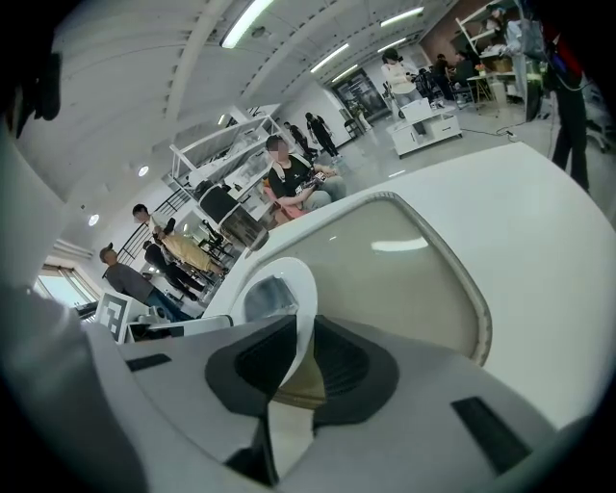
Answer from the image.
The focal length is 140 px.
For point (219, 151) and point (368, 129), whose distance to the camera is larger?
point (368, 129)
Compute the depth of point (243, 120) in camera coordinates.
8.0 feet
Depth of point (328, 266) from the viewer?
0.6 feet
